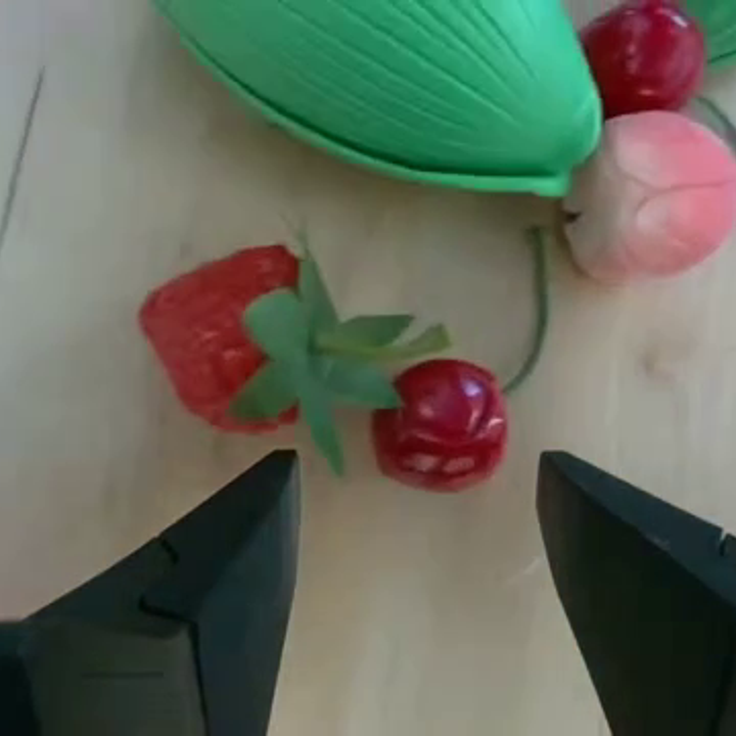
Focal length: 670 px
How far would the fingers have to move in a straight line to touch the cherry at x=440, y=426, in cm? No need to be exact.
1 centimetre
